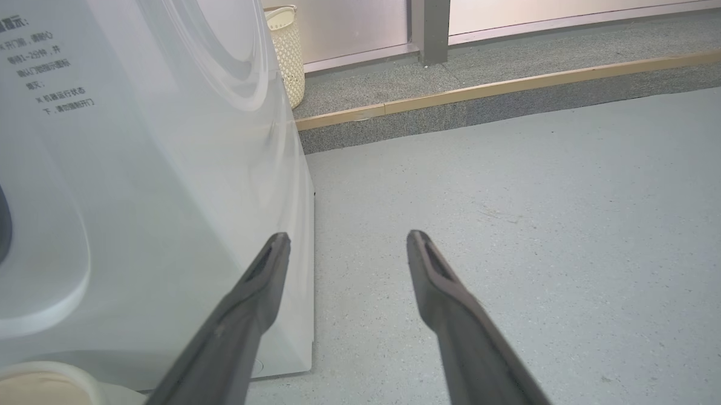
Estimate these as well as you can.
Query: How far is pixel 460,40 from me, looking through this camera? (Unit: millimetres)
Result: 1040 millimetres
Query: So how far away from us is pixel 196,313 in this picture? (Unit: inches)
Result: 11.2 inches
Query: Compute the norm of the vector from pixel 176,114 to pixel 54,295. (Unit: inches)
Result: 10.1 inches
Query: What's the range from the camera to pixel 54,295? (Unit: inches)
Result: 10.8 inches
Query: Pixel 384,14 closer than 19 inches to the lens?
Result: No
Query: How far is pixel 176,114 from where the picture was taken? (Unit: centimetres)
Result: 18.5 centimetres
